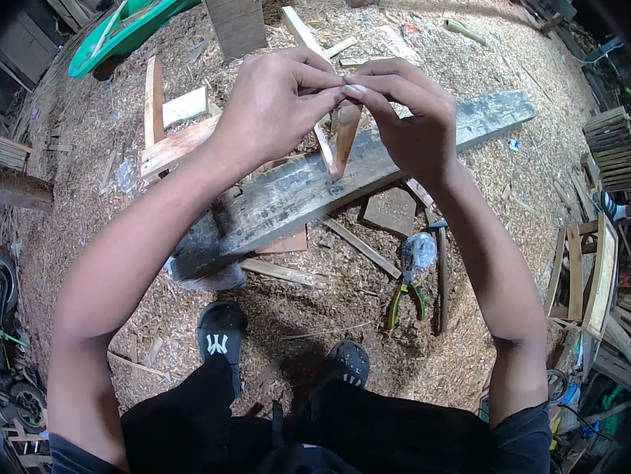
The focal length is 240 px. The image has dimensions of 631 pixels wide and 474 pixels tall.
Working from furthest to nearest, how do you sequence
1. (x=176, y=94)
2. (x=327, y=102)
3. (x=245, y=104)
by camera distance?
(x=176, y=94)
(x=327, y=102)
(x=245, y=104)

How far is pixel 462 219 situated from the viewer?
20.9 cm

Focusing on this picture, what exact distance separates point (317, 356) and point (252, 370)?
0.552ft

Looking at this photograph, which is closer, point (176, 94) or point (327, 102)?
point (327, 102)

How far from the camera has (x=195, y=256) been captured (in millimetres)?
439

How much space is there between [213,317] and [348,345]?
326 millimetres

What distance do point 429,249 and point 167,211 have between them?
0.534 m

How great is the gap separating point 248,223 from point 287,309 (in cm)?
22.4

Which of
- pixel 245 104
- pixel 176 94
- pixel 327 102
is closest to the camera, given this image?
pixel 245 104

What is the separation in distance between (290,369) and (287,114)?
0.553 m

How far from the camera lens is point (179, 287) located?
53.0cm

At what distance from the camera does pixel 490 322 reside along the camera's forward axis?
0.227 meters

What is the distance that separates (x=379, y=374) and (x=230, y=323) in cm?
40.6

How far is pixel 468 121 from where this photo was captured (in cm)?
47.6

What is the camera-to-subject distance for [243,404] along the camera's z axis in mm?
511

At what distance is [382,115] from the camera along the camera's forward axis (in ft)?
0.606

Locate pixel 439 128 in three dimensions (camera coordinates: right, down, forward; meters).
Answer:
(0.098, -0.087, 0.161)

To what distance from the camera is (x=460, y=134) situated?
0.470 meters

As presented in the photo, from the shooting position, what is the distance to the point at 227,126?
0.153m

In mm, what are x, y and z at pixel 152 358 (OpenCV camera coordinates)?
(-465, 342, 510)

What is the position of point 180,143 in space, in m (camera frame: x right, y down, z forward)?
(-0.136, -0.097, 0.205)

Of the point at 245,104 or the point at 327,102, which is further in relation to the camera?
the point at 327,102
